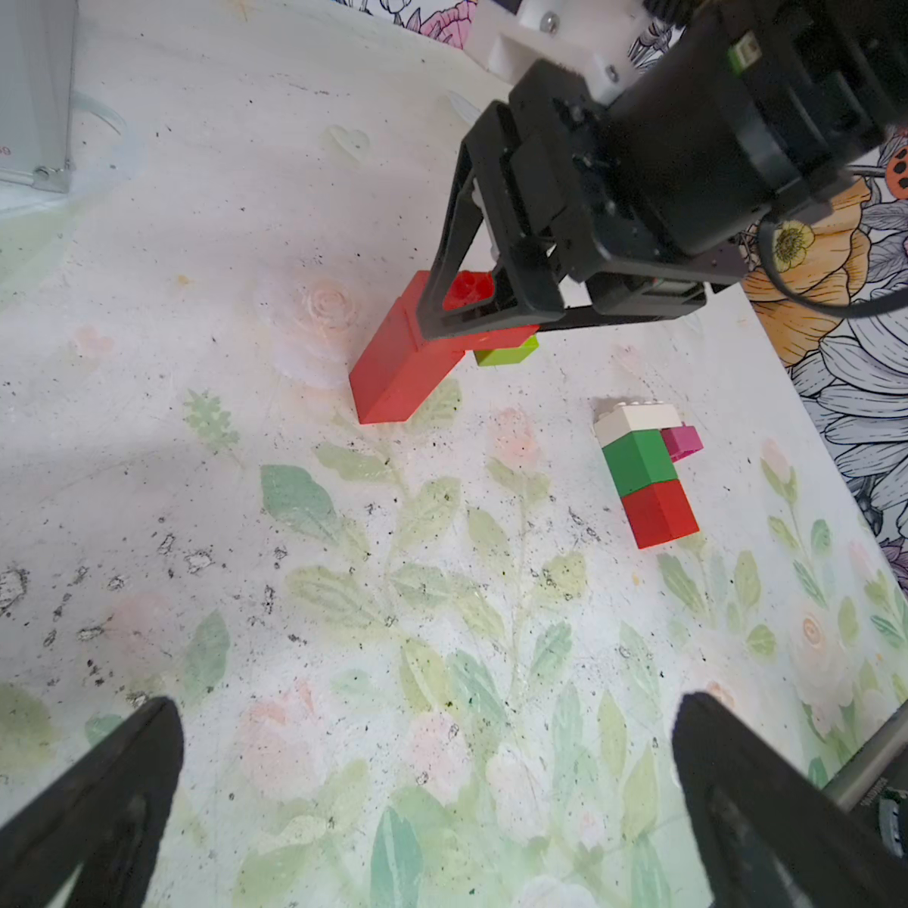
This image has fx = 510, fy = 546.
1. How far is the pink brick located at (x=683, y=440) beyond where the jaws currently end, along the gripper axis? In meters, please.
0.298 meters in the pointing direction.
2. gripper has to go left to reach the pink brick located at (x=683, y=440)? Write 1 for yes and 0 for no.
0
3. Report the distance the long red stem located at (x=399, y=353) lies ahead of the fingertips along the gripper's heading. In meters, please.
It's 0.190 meters.
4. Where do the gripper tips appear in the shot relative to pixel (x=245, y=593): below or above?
The gripper tips appear below pixel (x=245, y=593) in the shot.
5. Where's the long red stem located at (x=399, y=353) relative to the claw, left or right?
It's left for the long red stem located at (x=399, y=353).
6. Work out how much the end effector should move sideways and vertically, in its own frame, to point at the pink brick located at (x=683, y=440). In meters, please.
The sideways and vertical offset from the gripper's axis to the pink brick located at (x=683, y=440) is 0.198 meters to the right and 0.096 meters down.
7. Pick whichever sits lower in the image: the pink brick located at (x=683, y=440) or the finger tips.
The finger tips are lower in the image.
